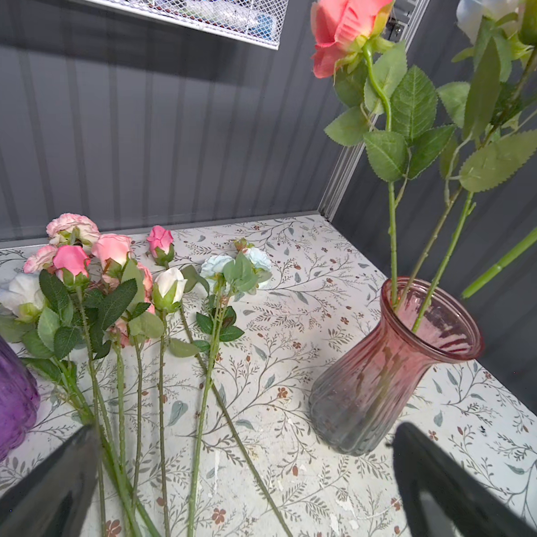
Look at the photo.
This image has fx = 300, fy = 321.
The gripper won't move. Which way, right or left in this image, does the pink rose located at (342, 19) have to travel to get in line with it?
left
Is the straight-line separation between the vase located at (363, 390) and the gripper's fingertips at most 15 inches?
yes
Picture-wise, is the vase up or down from the pink rose?
down
Would the fingertips overshoot the level of the pink rose were the gripper moved 20 inches forward along its axis?
yes
